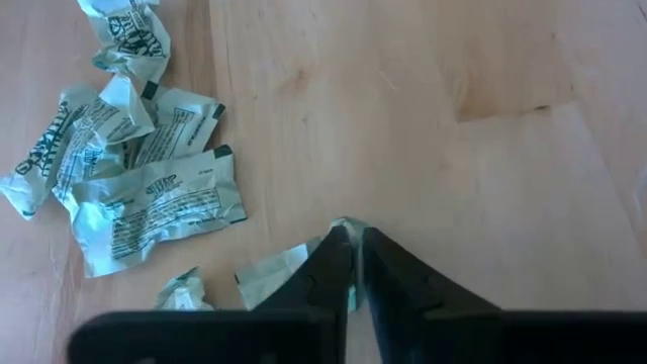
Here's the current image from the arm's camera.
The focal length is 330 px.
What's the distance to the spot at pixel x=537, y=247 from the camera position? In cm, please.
Looks like 10cm.
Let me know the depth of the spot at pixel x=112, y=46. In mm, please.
Depth: 125mm.
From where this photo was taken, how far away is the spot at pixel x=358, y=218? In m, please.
Roughly 0.11m from the viewpoint.
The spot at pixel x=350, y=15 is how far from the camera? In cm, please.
About 13cm from the camera.
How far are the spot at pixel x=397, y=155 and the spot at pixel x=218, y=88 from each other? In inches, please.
About 3in apart.
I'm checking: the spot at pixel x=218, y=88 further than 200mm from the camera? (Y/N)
N
